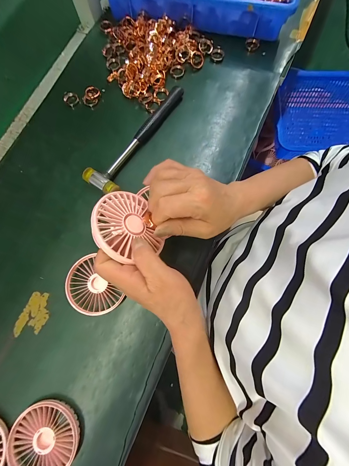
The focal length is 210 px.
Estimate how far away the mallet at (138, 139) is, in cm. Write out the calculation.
Edges: (86, 182), (183, 91)
Real span ~ 23.6 cm
Apparent span = sqrt((183 - 86)**2 + (182 - 91)**2) = 133 px
Distance = focal length * real span / apparent span = 210 * 23.6 / 133 = 37.3 cm
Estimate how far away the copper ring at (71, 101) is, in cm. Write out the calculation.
Edges: (65, 92), (76, 106)
Real span ~ 3.4 cm
Apparent span = sqrt((76 - 65)**2 + (106 - 92)**2) = 18 px
Distance = focal length * real span / apparent span = 210 * 3.4 / 18 = 39.7 cm
